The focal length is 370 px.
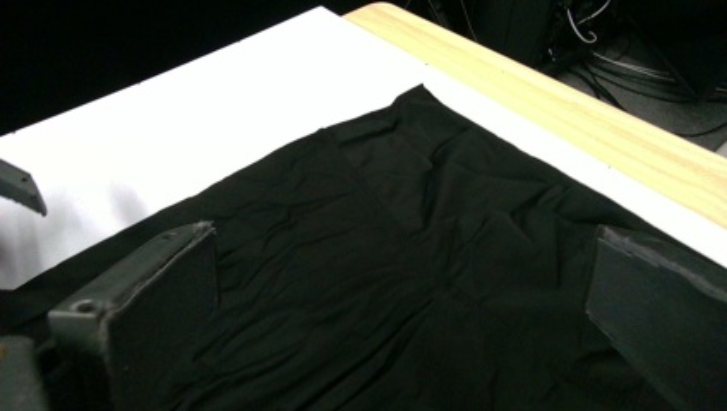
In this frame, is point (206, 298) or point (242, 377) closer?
point (206, 298)

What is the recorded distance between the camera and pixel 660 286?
68 mm

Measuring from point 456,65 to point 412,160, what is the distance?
0.19m

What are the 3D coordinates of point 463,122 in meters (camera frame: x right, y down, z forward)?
(0.086, -0.071, 0.318)

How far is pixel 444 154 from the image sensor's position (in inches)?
11.57

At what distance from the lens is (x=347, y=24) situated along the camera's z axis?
1.508ft

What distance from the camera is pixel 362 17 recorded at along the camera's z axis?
51.3cm

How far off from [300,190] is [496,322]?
6.43 inches

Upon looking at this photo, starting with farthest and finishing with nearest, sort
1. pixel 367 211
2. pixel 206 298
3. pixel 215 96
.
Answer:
1. pixel 215 96
2. pixel 367 211
3. pixel 206 298

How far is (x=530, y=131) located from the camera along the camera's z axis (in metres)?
0.31

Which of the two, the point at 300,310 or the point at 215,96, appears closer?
the point at 300,310

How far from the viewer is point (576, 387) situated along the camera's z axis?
18.0cm

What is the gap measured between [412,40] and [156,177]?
33.4 cm

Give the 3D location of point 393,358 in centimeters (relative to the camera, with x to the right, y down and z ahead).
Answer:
(1.6, 8.2, 20.0)

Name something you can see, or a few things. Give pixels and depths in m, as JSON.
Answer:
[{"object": "black fabric", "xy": [386, 283], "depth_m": 0.228}]

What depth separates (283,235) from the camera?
0.26m

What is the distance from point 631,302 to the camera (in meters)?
0.07

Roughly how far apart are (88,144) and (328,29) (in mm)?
289
